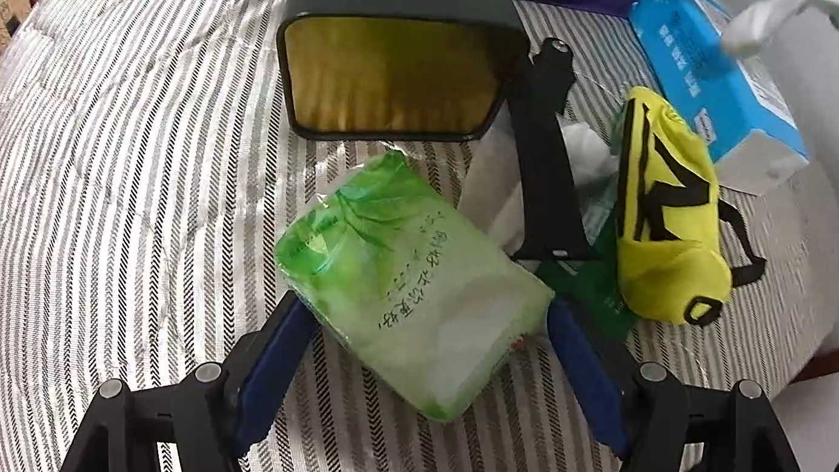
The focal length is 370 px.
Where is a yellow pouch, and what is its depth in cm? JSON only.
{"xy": [661, 215], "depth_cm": 13.3}
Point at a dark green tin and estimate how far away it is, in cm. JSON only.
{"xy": [401, 20], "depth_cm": 9.8}
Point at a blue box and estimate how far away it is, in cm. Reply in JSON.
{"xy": [716, 69], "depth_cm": 15.8}
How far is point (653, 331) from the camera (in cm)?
13.8
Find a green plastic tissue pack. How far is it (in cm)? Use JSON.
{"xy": [413, 293], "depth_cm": 10.1}
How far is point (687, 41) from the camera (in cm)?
18.1
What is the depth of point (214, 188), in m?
0.128
